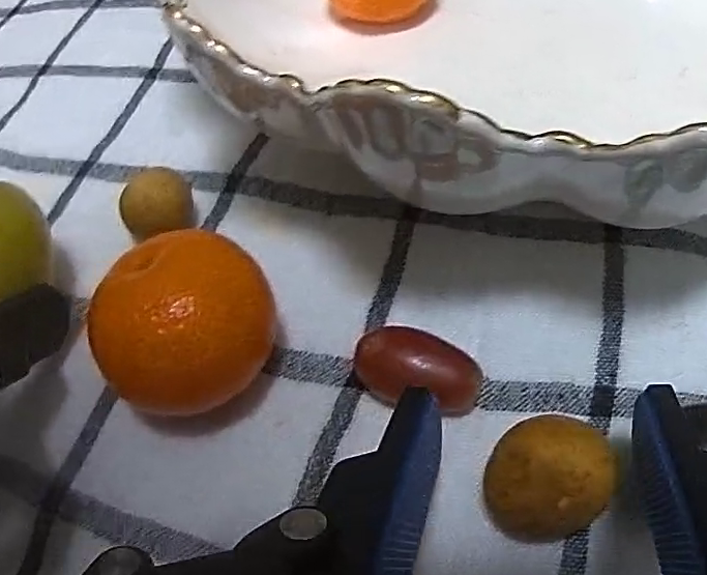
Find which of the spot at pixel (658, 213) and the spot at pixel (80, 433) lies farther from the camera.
The farther one is the spot at pixel (80, 433).
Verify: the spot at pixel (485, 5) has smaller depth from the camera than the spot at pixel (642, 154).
No
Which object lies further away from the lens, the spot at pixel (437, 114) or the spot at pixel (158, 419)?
The spot at pixel (158, 419) is further.
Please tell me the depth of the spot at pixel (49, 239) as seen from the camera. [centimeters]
I'd say 16.8 centimeters.
